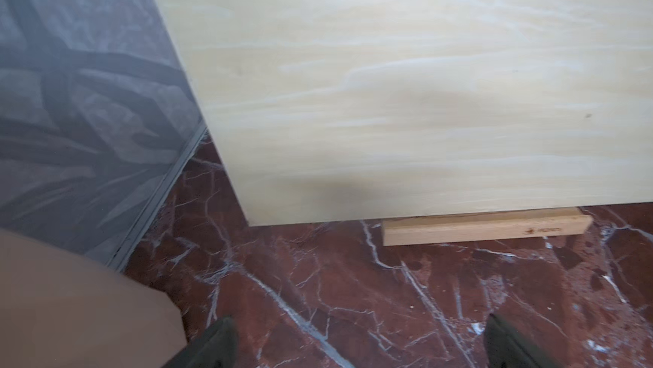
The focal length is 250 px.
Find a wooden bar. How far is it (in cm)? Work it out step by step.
Pixel: (556, 221)
Endpoints: (382, 232), (592, 219)
Apparent size = √((592 - 382)² + (232 - 219)²) = 210 px
True size ≈ 19.4 cm
Depth = focal length × true size / apparent size = 250 × 19.4 / 210 = 23.1 cm
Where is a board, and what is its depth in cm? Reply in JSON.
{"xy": [400, 87], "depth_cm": 16.7}
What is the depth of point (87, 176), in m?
0.278
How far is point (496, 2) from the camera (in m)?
0.141
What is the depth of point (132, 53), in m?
0.292
